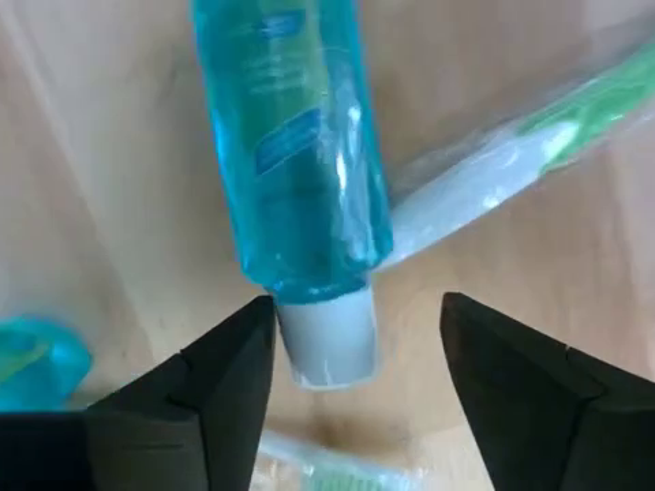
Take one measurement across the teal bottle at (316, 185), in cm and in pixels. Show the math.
Physical size ≈ 3.3 cm
Endpoints: (229, 201), (382, 174)
Apparent size = √((382 - 229)² + (201 - 174)²) = 155 px
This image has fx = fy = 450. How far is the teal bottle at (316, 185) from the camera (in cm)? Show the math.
Depth = focal length · physical size / apparent size = 450 · 3.3 / 155 = 9.6 cm
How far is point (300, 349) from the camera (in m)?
0.102
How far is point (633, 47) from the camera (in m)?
0.101
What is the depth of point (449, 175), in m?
0.106
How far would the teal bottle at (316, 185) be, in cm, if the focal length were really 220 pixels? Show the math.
Depth = focal length · physical size / apparent size = 220 · 3.3 / 155 = 4.7 cm
